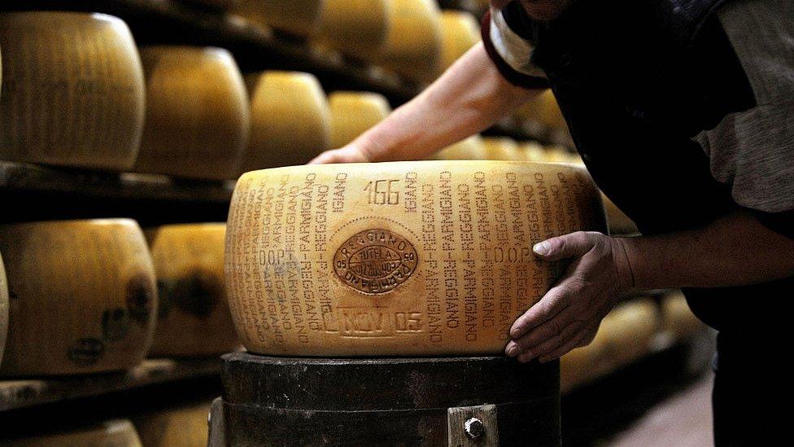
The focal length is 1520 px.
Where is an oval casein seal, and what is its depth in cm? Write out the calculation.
Position in the image: (375, 260)
Edges: (333, 265), (418, 257)
Span in pixels = √((418 - 333)² + (265 - 257)²) = 85 px
Real span ≈ 10.0 cm
Depth = focal length × real span / span in pixels = 1520 × 10.0 / 85 = 178.8 cm
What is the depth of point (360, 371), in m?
1.792
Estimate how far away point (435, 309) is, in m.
1.792
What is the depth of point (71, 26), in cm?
237.1
